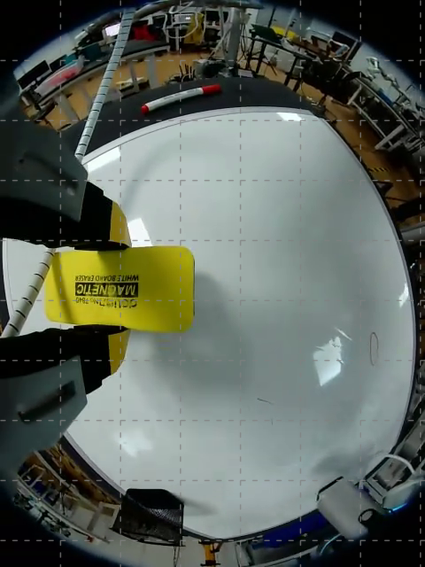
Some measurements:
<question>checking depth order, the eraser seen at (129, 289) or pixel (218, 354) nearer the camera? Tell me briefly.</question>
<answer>The eraser seen at (129, 289), I think.</answer>
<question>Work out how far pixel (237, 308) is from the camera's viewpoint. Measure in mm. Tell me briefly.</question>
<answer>It's about 158 mm away.</answer>
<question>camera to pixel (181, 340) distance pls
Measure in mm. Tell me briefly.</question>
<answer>The depth is 154 mm.</answer>
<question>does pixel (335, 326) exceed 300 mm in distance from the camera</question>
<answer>No.</answer>
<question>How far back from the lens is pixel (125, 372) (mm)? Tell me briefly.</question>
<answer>149 mm, roughly.</answer>
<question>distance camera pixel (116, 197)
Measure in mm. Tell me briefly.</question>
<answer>Roughly 158 mm from the viewpoint.</answer>
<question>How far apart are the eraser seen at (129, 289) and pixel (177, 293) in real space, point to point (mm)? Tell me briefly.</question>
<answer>Looks like 26 mm.</answer>
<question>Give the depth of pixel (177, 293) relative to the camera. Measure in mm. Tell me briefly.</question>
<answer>I'd estimate 95 mm.</answer>
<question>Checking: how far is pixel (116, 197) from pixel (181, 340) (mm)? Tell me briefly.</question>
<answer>That's roughly 155 mm.</answer>
